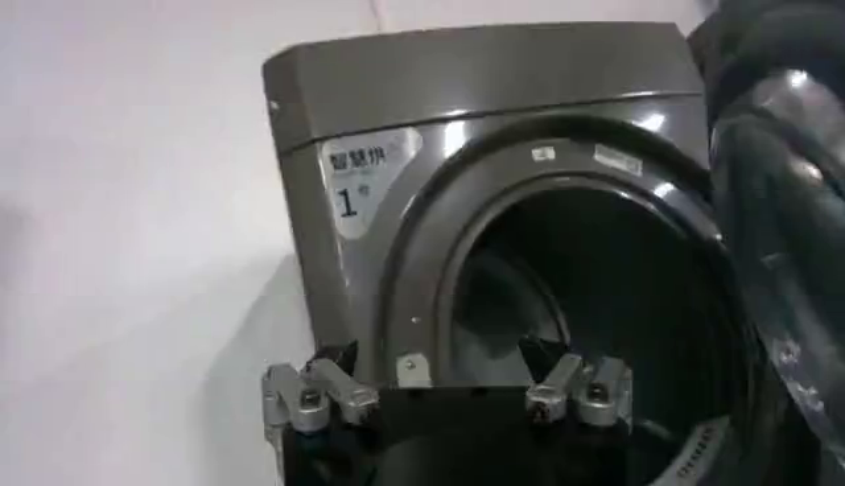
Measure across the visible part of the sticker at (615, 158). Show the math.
Actual size ≈ 6.9 cm
Endpoints: (594, 152), (641, 167)
Size in the image = √((641 - 594)² + (167 - 152)²) = 49 px
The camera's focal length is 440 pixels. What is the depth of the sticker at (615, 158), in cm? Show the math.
Depth = focal length × actual size / size in the image = 440 × 6.9 / 49 = 62.0 cm
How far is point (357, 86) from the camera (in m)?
0.541
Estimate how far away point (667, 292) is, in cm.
61.2
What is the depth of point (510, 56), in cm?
60.7
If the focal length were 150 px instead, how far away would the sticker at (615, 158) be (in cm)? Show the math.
Depth = focal length × actual size / size in the image = 150 × 6.9 / 49 = 21.1 cm
